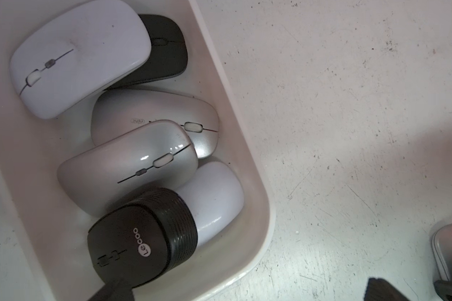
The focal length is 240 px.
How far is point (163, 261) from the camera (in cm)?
18.2
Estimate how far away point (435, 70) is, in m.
0.320
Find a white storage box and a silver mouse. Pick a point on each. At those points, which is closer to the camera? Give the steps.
White storage box: pixel (12, 154), depth ≈ 17.3 cm
Silver mouse: pixel (151, 157), depth ≈ 20.3 cm
Compare the depths: 17.3 < 20.3
Answer: white storage box
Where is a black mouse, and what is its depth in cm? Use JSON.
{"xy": [165, 64], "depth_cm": 22.4}
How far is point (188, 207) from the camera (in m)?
0.195
